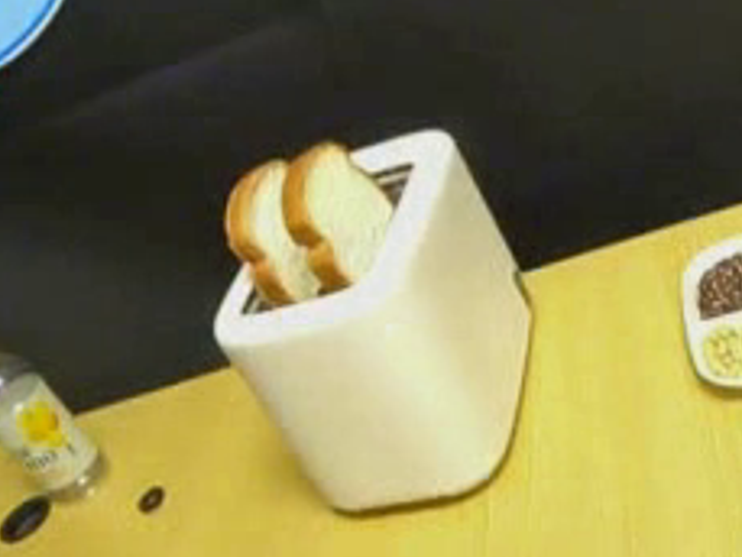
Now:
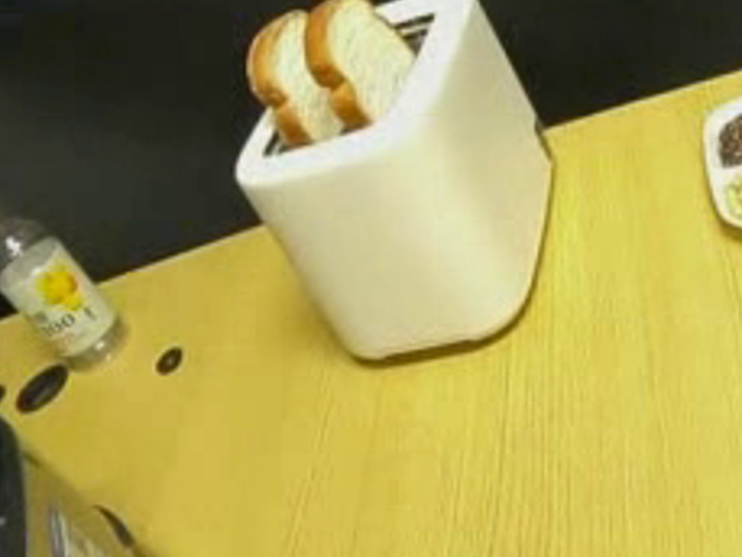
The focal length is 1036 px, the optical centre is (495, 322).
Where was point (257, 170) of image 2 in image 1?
[236, 329]
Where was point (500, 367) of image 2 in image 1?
[478, 521]
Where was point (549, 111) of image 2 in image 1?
[528, 256]
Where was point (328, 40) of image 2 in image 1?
[306, 195]
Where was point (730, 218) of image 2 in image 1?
[707, 373]
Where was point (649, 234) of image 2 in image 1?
[627, 387]
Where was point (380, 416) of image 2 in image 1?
out of view
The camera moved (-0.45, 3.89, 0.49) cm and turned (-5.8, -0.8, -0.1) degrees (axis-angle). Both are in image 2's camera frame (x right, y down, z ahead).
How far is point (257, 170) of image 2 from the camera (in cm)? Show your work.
In image 1: (236, 329)
Lens distortion: too large to triangulate
Depth by eye ≈ 54.2 cm
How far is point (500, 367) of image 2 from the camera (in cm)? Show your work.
In image 1: (478, 521)
Lens distortion: too large to triangulate
Depth by eye ≈ 57.9 cm
